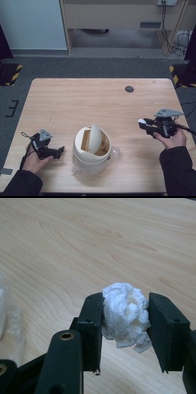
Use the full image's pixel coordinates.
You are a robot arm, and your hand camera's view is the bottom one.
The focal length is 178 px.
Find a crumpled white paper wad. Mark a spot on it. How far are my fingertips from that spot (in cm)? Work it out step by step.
Where the fingertips would meet: pixel (124, 306), depth ≈ 11.2 cm
Crumpled white paper wad: pixel (126, 315), depth ≈ 9.1 cm
Forward = object depth - fingertip depth = 9.1 - 11.2 = -2.1 cm
Right of the fingertips ≈ -0.1 cm
Down from the fingertips ≈ 0.3 cm
Distance = √(forward² + right² + down²) = √((-2.1)² + (-0.1)² + 0.3²) = 2.1 cm
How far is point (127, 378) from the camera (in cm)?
18.5
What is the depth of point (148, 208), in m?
0.376
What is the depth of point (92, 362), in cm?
7.8
